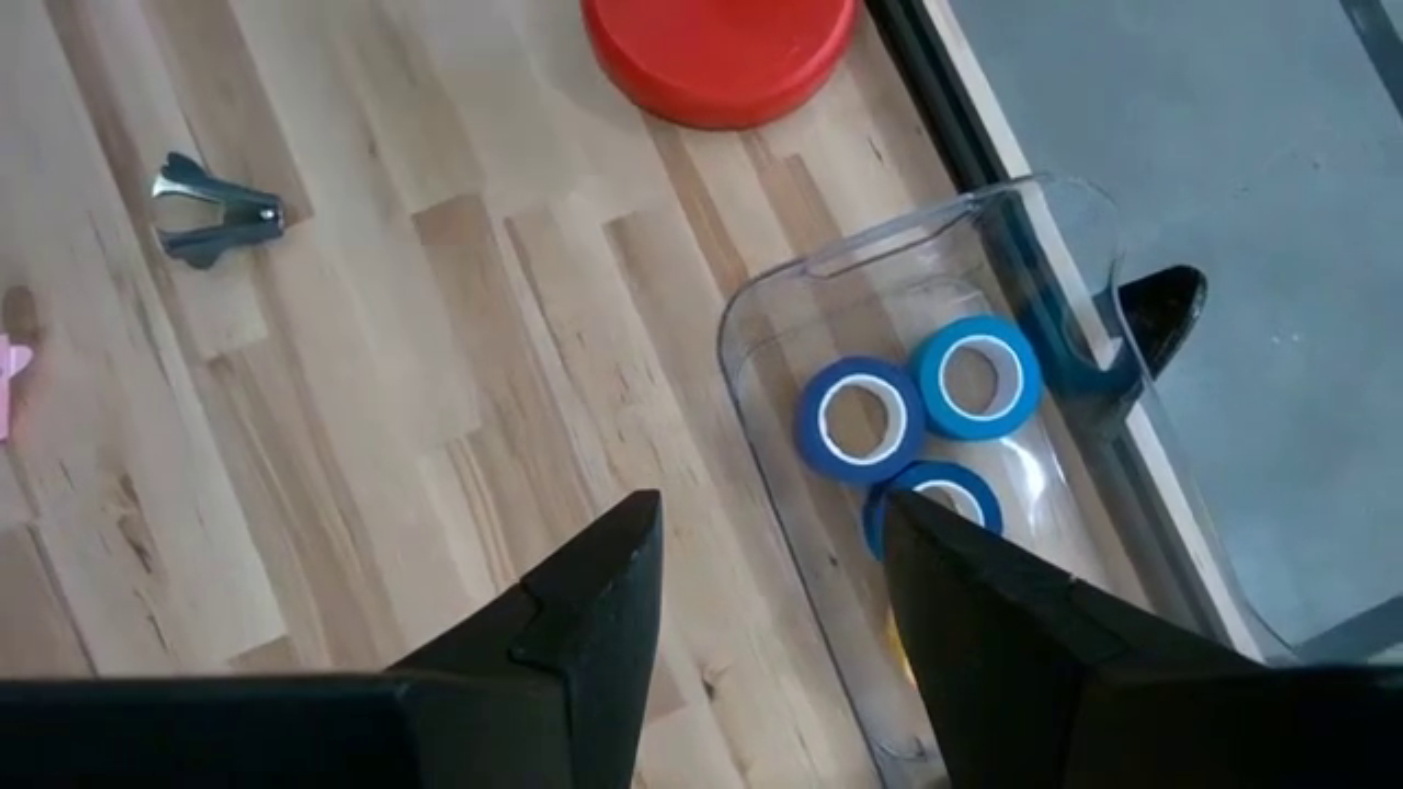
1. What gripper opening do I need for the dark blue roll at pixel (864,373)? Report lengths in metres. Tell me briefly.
0.062 metres wide.
